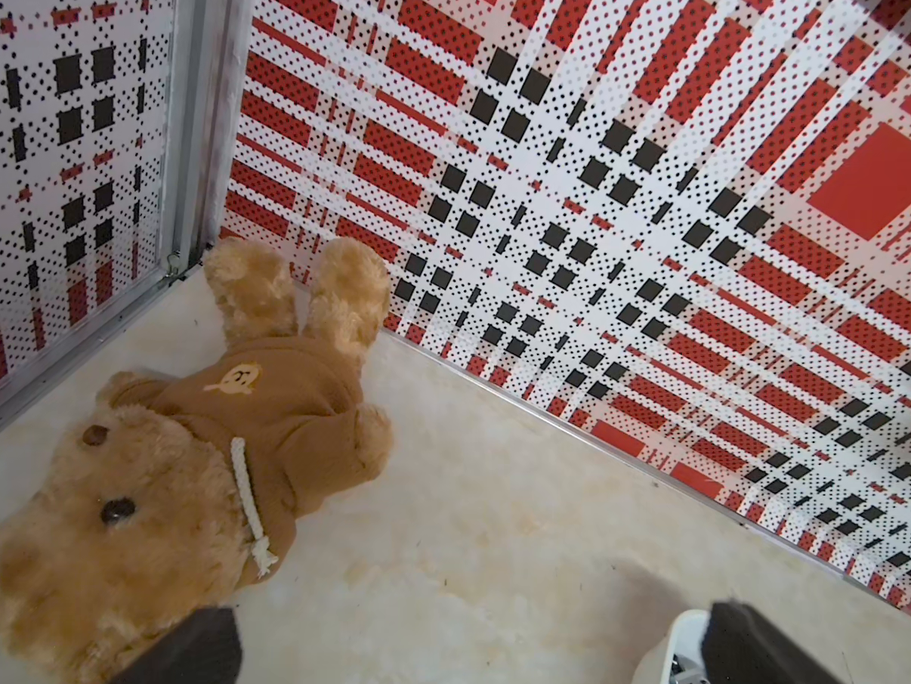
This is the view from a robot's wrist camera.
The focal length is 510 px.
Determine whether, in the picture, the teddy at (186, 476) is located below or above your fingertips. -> above
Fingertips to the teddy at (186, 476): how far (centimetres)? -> approx 22.1 centimetres
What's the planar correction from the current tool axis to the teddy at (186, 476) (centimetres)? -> 14.4 centimetres left, then 8.8 centimetres down
